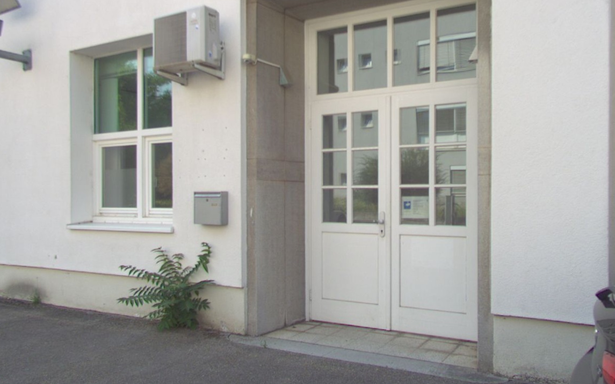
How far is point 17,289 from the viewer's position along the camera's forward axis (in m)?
7.26

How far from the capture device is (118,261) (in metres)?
6.13

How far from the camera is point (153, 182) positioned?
21.0 ft

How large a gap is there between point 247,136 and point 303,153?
0.76 metres

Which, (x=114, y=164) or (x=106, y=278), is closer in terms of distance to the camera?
(x=106, y=278)

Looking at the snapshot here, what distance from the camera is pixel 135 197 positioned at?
6509 millimetres

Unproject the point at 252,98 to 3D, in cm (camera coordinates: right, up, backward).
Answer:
(-53, 88, -522)

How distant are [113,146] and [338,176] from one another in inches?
115

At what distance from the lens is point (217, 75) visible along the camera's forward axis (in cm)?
541

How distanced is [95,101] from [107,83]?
344 mm

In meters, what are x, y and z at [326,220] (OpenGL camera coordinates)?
(0.20, -0.29, -5.75)

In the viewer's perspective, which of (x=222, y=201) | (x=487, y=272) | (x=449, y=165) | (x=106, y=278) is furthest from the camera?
(x=449, y=165)

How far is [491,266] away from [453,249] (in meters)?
0.37

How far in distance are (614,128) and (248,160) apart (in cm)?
314

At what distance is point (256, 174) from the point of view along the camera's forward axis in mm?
5218

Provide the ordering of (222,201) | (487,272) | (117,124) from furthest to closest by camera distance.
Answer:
1. (117,124)
2. (222,201)
3. (487,272)

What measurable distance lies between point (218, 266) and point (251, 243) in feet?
1.38

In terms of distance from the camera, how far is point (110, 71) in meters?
7.09

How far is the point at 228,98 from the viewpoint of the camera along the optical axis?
5.29 meters

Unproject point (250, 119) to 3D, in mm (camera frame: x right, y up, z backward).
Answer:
(-555, 693, -5260)

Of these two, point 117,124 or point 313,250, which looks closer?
point 313,250

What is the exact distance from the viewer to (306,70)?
228 inches

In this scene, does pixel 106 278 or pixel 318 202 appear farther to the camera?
pixel 106 278
